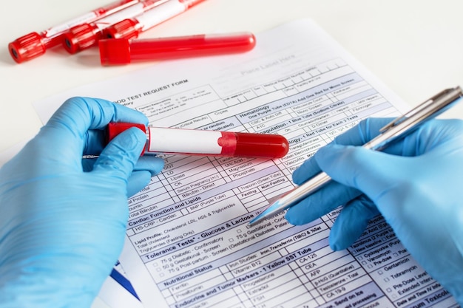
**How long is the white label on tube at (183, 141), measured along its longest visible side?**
about 43 mm

